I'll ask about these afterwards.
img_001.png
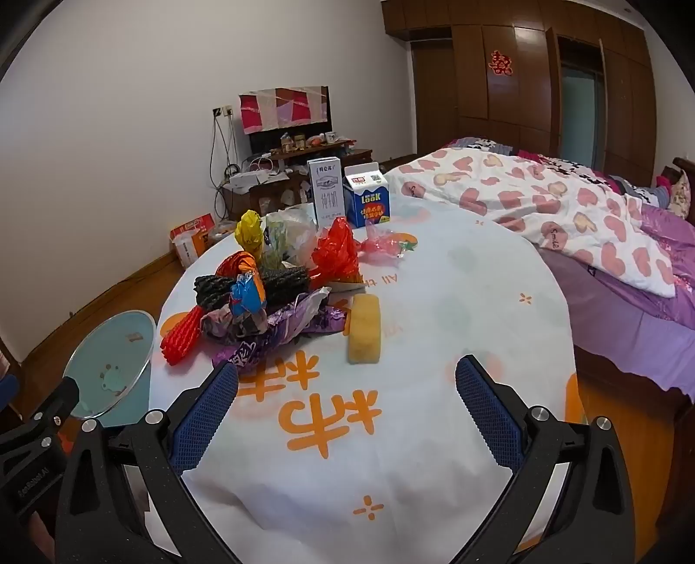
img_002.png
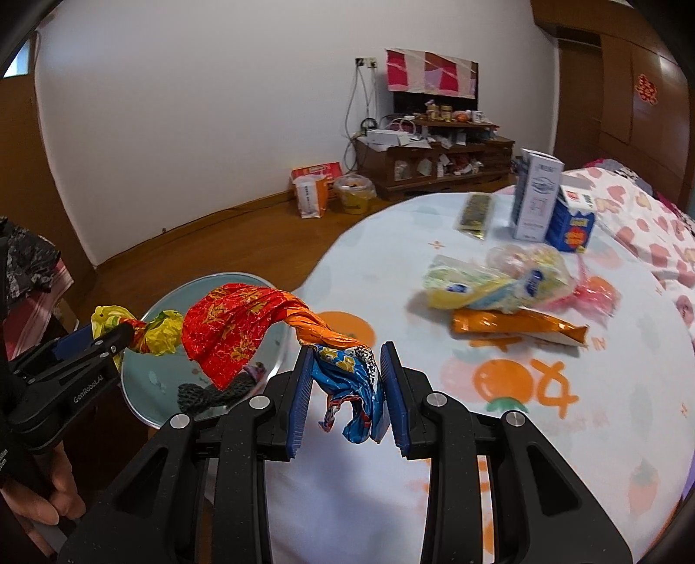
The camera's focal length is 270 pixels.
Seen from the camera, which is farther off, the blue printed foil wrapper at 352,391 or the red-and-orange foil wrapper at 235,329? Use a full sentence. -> Of the blue printed foil wrapper at 352,391 and the red-and-orange foil wrapper at 235,329, the one sitting further away is the red-and-orange foil wrapper.
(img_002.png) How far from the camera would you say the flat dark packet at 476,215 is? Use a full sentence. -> The flat dark packet at 476,215 has a depth from the camera of 35.4cm.
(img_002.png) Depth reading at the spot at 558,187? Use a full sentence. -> Along the camera's viewing axis, the spot at 558,187 is 26.1cm out.
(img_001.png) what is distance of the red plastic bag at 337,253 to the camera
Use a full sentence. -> The red plastic bag at 337,253 appears at a camera distance of 28.8cm.
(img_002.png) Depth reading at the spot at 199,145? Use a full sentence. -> Seen from the camera, the spot at 199,145 lies at a depth of 147.0cm.
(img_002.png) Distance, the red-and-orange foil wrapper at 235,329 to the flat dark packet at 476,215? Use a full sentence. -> The actual distance between the red-and-orange foil wrapper at 235,329 and the flat dark packet at 476,215 is close to 35.8cm.
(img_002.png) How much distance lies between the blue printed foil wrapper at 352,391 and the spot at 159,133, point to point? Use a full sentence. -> From the blue printed foil wrapper at 352,391 to the spot at 159,133 it is 202.7cm.
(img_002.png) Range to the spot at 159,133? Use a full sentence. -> The photo places the spot at 159,133 at a depth of 128.0cm.
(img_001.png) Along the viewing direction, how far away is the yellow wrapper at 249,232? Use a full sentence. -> Seen from the camera, the yellow wrapper at 249,232 lies at a depth of 27.0cm.
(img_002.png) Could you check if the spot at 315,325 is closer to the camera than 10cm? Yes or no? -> No
